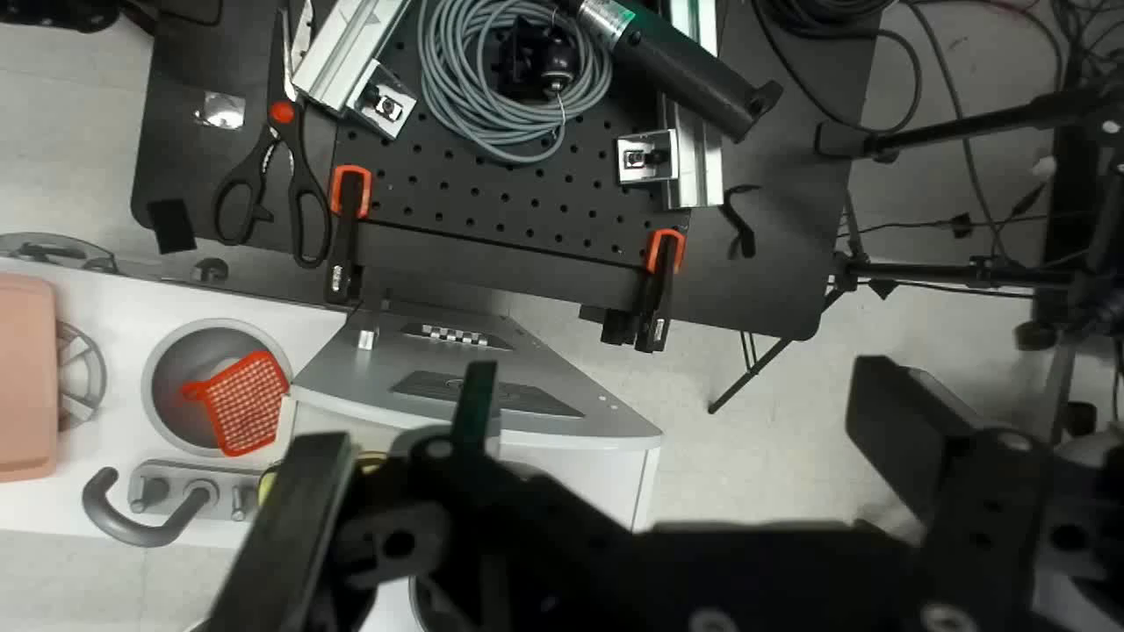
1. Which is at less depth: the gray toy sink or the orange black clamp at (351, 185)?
orange black clamp
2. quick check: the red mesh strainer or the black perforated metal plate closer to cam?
black perforated metal plate
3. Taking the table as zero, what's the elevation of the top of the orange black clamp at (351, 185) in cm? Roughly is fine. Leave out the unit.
3
